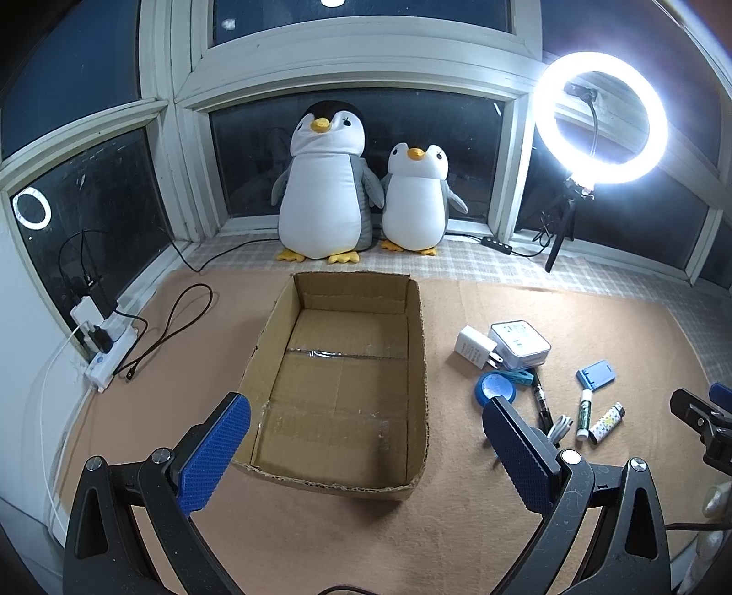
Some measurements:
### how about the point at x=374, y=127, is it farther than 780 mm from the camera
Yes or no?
no

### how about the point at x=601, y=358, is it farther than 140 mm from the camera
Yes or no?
yes

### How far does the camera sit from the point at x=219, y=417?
~85 mm

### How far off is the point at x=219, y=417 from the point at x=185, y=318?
~404 mm

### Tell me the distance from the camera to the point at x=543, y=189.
~487 mm

